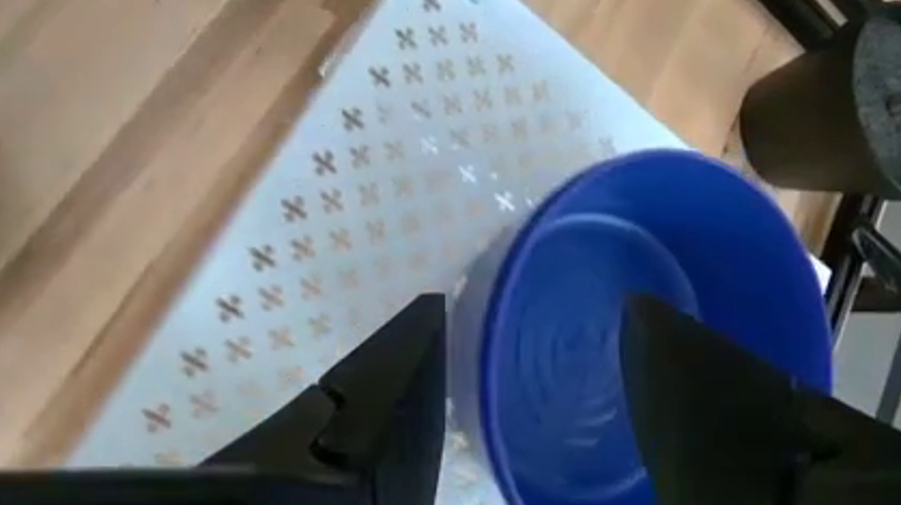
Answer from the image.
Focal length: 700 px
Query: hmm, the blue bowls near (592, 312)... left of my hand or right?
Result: Right
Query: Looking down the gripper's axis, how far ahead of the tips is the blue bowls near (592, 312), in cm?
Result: Around 10.8 cm
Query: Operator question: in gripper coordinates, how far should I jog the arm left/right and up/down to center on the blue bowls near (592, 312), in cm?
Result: Right 2.9 cm / down 6.0 cm
